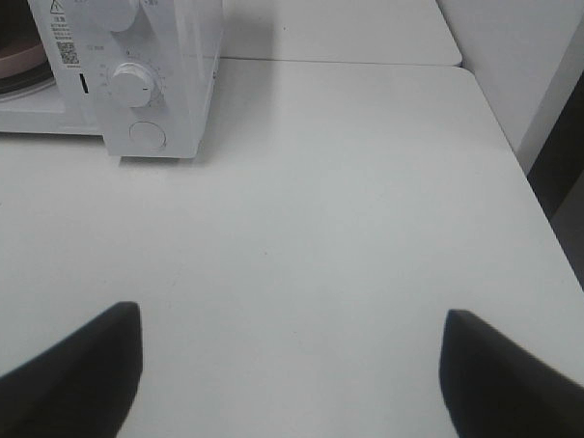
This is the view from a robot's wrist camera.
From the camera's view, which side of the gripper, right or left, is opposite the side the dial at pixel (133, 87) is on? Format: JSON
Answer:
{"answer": "right"}
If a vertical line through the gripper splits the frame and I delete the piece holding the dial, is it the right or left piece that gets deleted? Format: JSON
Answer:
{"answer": "left"}
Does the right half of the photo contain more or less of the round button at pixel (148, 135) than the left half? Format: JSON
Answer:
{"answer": "less"}
